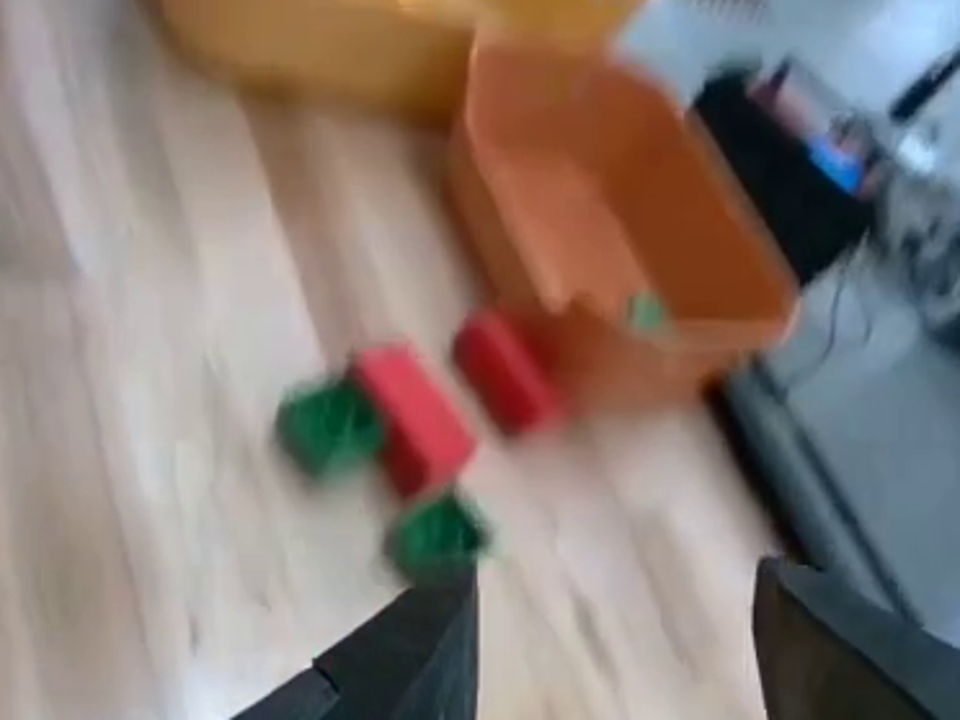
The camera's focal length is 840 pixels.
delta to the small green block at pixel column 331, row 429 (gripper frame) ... Left 3.7 inches / down 2.1 inches / forward 8.8 inches
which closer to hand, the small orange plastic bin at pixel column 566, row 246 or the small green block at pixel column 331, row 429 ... The small green block
